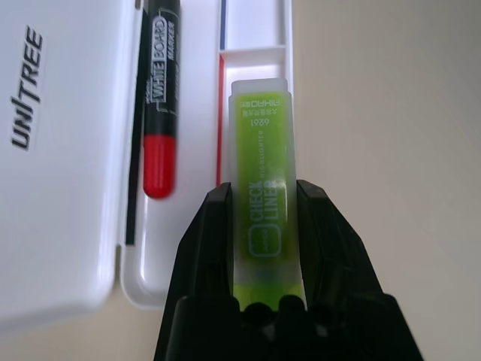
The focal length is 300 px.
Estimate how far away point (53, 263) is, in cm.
13.0
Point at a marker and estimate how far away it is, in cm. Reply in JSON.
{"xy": [164, 11], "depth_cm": 16.7}
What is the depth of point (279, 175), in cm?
10.6
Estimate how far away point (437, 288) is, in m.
0.141
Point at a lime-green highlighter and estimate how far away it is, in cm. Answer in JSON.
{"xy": [263, 167], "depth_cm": 10.6}
